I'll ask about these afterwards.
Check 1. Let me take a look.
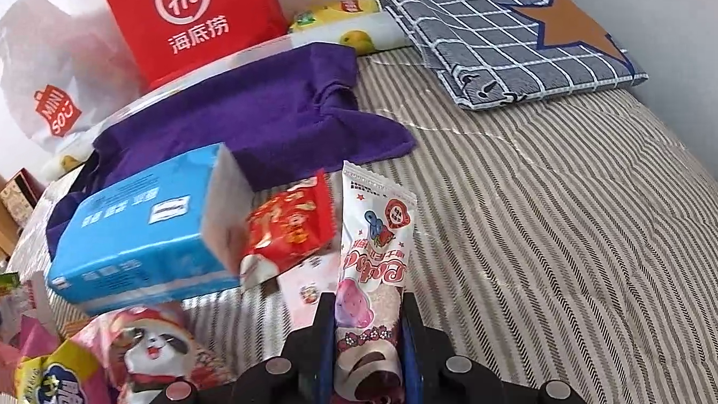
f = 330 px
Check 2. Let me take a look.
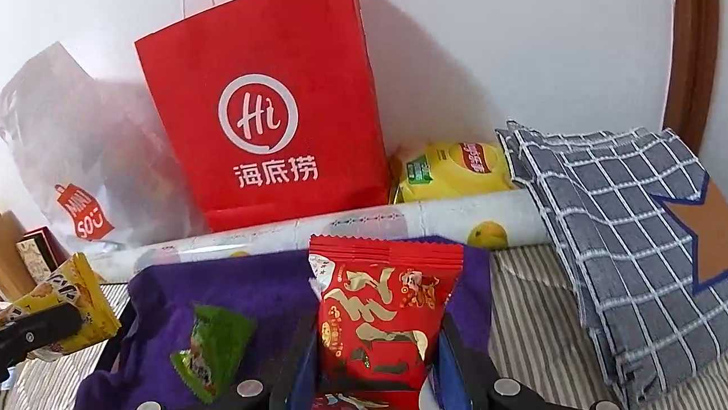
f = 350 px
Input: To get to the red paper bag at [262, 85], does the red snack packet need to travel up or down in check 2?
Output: up
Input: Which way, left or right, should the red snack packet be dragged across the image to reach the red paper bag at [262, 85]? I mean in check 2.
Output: left
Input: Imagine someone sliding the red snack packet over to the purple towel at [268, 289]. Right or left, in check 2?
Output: left
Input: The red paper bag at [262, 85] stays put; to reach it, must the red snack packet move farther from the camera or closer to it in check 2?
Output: farther
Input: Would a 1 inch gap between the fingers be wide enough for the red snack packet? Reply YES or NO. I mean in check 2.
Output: NO
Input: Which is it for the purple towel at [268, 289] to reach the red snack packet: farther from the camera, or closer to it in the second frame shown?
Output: closer
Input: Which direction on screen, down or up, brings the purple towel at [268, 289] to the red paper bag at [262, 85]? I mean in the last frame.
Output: up
